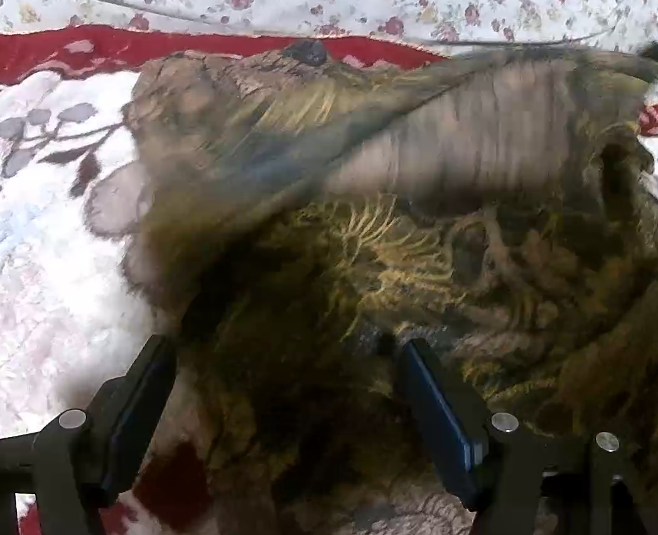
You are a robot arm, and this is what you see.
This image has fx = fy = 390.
Would pixel x=512, y=363 be farther from the viewpoint than pixel x=4, y=304?
Answer: Yes
Tell me if pixel x=145, y=48 is beyond 190 mm from the camera.
Answer: Yes
Relative to the camera, is pixel x=194, y=363 farther off than pixel x=306, y=229?
Answer: No
Find the real distance, not the image one, between pixel x=268, y=294 and pixel x=512, y=363. Measure in millimetres. Reply in plain English.
Answer: Going straight from pixel x=268, y=294 to pixel x=512, y=363 covers 112 mm.
Find the distance between pixel x=569, y=36 and the camera. Measure in millimetres. Reply in plain English.
Answer: The estimated depth of pixel x=569, y=36 from the camera is 443 mm.
Compute the depth of pixel x=268, y=294 in camera coordinates. Measure in millimetres. Reply in plain English.
Answer: Pixel x=268, y=294 lies at roughly 143 mm from the camera.
